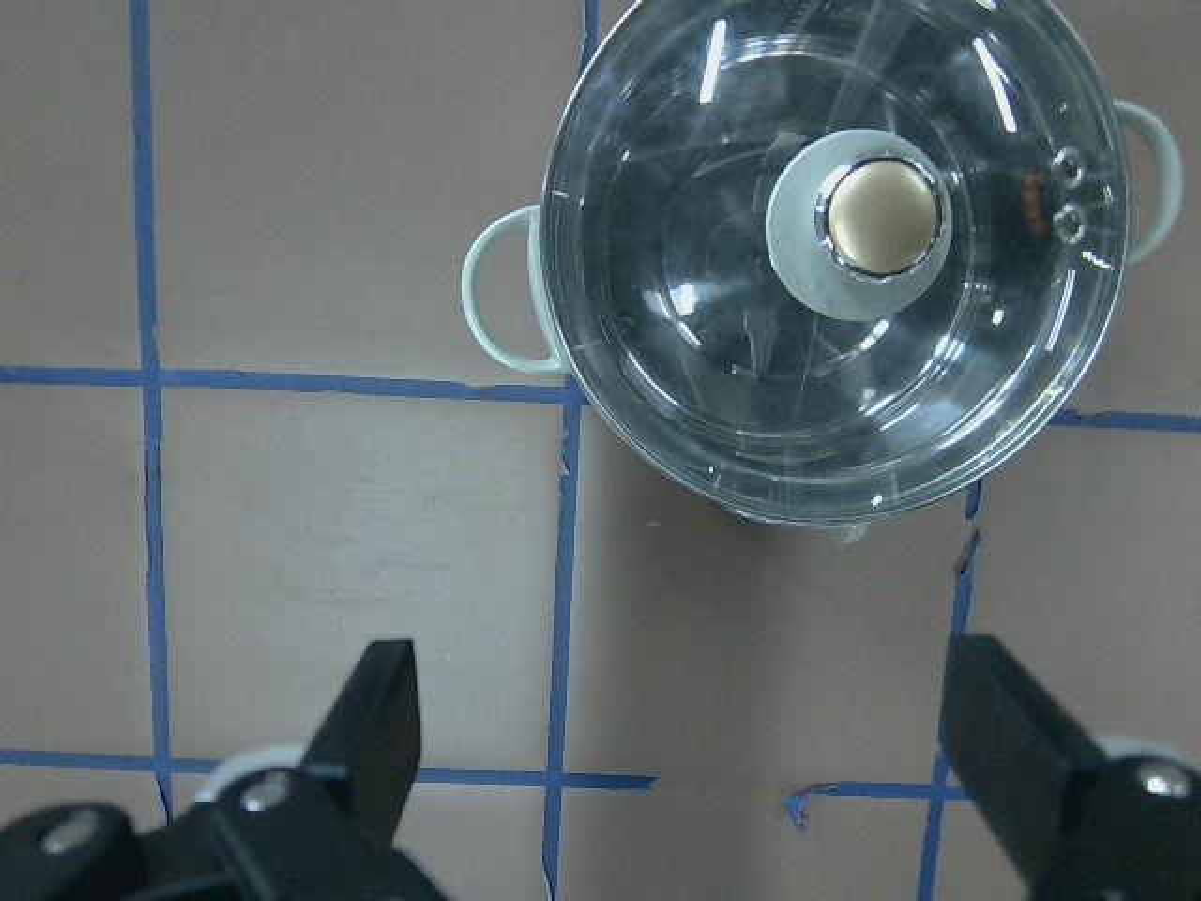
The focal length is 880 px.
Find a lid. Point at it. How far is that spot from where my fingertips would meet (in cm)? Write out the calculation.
Where the fingertips would meet: at (679, 660), depth: about 15.9 cm
Lid: at (836, 226), depth: about 30.1 cm
Ahead = object depth - fingertip depth = 30.1 - 15.9 = 14.2 cm
Right of the fingertips: about 6.4 cm
Down from the fingertips: about -11.5 cm
Straight-line distance = sqrt(ahead^2 + right^2 + down^2) = sqrt(14.2^2 + 6.4^2 + (-11.5)^2) = 19.4 cm
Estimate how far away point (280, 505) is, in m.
0.507
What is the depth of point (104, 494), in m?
0.503
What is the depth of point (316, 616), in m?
0.518
